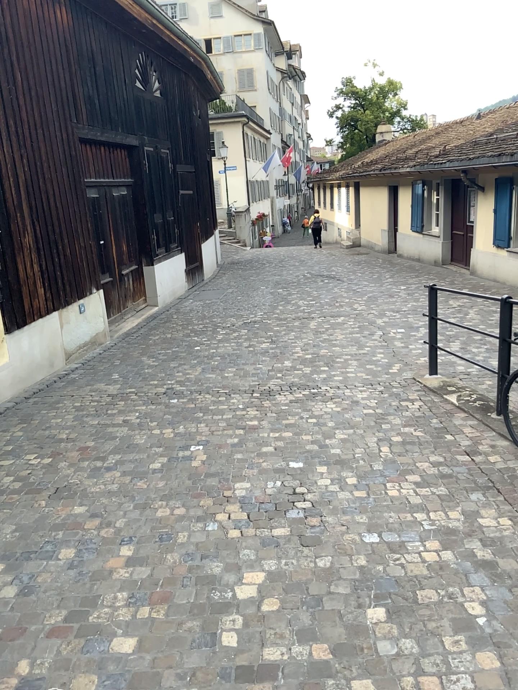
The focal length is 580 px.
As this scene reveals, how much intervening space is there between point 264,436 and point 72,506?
1.57m

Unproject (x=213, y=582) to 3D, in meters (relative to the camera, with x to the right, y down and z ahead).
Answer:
(-0.21, 1.15, 2.69)

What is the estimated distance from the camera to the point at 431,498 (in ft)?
11.1

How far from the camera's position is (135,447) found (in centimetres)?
445

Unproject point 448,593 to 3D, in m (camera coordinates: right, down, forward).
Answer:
(0.83, 1.12, 2.52)

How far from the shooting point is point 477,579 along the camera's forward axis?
8.54 ft

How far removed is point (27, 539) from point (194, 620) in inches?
49.6

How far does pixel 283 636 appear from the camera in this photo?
2.31 meters

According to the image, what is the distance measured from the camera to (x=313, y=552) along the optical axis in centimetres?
290

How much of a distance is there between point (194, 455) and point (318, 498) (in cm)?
113

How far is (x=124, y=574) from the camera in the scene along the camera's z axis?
9.20 ft

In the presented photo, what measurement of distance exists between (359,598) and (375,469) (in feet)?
4.56

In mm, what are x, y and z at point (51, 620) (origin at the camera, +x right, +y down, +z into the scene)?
(-890, 1219, 2479)

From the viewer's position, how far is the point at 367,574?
2.69 metres

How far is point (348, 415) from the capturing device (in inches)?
193

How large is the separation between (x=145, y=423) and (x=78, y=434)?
56 cm

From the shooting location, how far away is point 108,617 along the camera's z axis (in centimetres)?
248
